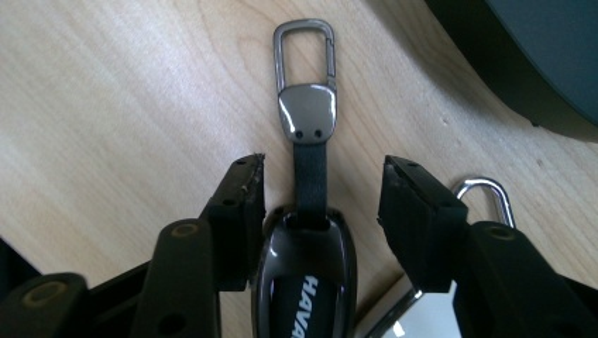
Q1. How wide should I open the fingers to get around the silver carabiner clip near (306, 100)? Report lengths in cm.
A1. About 2.1 cm, judging by the image.

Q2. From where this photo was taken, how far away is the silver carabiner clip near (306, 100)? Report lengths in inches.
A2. Close to 3.6 in.

